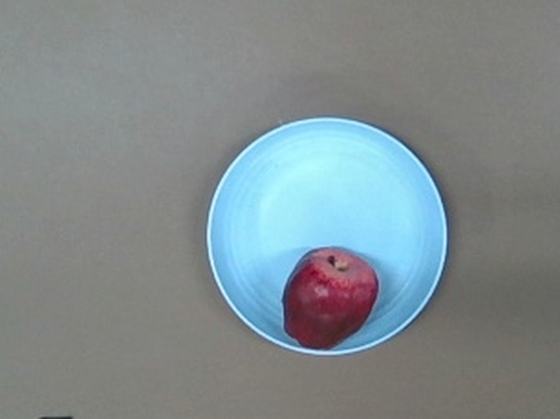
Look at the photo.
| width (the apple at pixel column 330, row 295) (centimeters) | 7.1 |
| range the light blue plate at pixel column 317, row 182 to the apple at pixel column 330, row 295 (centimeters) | 10.2 |
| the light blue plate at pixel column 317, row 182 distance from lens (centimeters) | 60.5 |
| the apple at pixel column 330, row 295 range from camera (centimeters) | 55.9 |
